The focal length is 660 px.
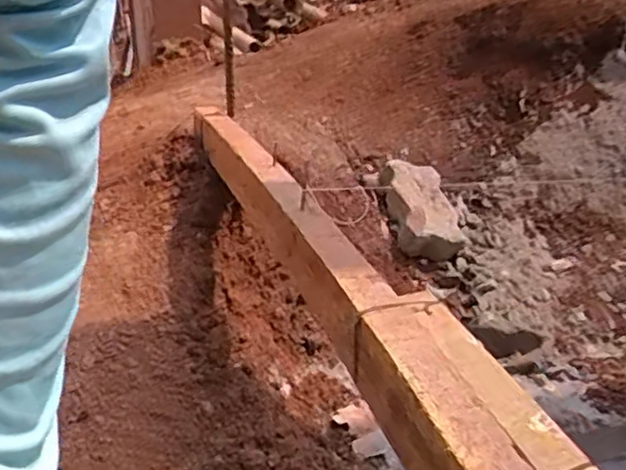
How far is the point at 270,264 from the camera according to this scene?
39.26 inches

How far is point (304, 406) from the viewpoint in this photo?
91.2 centimetres

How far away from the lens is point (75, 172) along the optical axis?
238mm

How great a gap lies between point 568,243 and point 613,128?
26.3 centimetres

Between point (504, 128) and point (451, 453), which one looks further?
point (504, 128)

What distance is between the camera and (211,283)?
0.844 metres

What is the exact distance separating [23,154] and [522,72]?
1.441 metres

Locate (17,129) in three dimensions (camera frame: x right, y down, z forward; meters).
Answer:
(-0.099, -0.035, 0.221)

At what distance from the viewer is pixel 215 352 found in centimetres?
73.4

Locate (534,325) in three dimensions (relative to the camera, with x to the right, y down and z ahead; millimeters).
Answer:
(360, 147, 1077)

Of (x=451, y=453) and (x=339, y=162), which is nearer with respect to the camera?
(x=451, y=453)

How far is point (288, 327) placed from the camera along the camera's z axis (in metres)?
1.039

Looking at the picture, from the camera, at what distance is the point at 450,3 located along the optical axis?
188.6cm

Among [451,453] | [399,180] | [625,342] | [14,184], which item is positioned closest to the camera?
[14,184]

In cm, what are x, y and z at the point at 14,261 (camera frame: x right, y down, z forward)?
(-10.7, 1.0, 23.6)

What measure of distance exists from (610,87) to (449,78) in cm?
38.7

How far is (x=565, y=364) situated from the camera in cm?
103.7

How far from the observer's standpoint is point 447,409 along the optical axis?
380 millimetres

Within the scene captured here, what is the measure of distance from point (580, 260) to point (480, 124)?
409 millimetres

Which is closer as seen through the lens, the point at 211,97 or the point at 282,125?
the point at 282,125

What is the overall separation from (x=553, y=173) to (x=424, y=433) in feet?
3.635

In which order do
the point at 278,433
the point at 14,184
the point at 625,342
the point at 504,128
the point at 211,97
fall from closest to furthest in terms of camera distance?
the point at 14,184 → the point at 278,433 → the point at 625,342 → the point at 504,128 → the point at 211,97

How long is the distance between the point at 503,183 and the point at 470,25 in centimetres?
52.0
